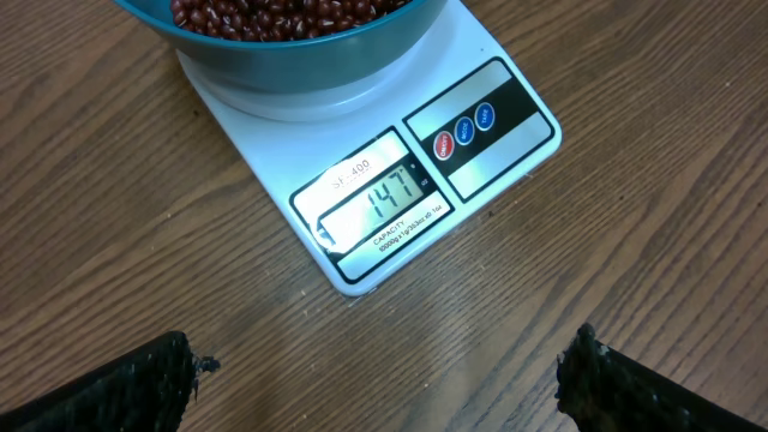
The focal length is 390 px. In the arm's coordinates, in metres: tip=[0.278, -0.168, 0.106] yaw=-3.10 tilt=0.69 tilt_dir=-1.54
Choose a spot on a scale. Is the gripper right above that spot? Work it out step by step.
Scale: at (379, 155)
Spot straight below the gripper: (380, 331)
Gap right in the image ≈ -0.002 m
Gap up in the image ≈ 0.090 m
Image right, in the arm's axes = (cos(yaw), sin(yaw)) = (cos(-3.10), sin(-3.10)) = (-0.999, -0.042)
Image up, in the arm's axes = (-sin(yaw), cos(yaw)) = (0.042, -0.999)
Move = gap right * image right + gap up * image up = -0.002 * (-0.999, -0.042) + 0.090 * (0.042, -0.999) = (0.006, -0.090) m
New position = tip + move = (0.278, -0.168) + (0.006, -0.090) = (0.284, -0.258) m
Length of the move = sqrt(0.006^2 + (-0.090)^2) = 0.090 m
Lined up (within 0.02 m)? 0.090 >= 0.02, so no
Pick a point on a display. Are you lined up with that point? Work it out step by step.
Display: at (379, 199)
Spot straight below the gripper: (380, 331)
Gap right in the image ≈ -0.001 m
Gap up in the image ≈ 0.066 m
Image right, in the arm's axes = (cos(yaw), sin(yaw)) = (cos(-3.10), sin(-3.10)) = (-0.999, -0.042)
Image up, in the arm's axes = (-sin(yaw), cos(yaw)) = (0.042, -0.999)
Move = gap right * image right + gap up * image up = -0.001 * (-0.999, -0.042) + 0.066 * (0.042, -0.999) = (0.004, -0.066) m
New position = tip + move = (0.278, -0.168) + (0.004, -0.066) = (0.282, -0.234) m
Length of the move = sqrt(0.004^2 + (-0.066)^2) = 0.066 m
Lined up (within 0.02 m)? 0.066 >= 0.02, so no
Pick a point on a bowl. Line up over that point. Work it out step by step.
Bowl: at (307, 65)
Spot straight below the gripper: (380, 331)
Gap right in the image ≈ -0.028 m
Gap up in the image ≈ 0.098 m
Image right, in the arm's axes = (cos(yaw), sin(yaw)) = (cos(-3.10), sin(-3.10)) = (-0.999, -0.042)
Image up, in the arm's axes = (-sin(yaw), cos(yaw)) = (0.042, -0.999)
Move = gap right * image right + gap up * image up = -0.028 * (-0.999, -0.042) + 0.098 * (0.042, -0.999) = (0.032, -0.097) m
New position = tip + move = (0.278, -0.168) + (0.032, -0.097) = (0.310, -0.265) m
Length of the move = sqrt(0.032^2 + (-0.097)^2) = 0.102 m
Lined up before the move (within 0.02 m)? 0.102 >= 0.02, so no
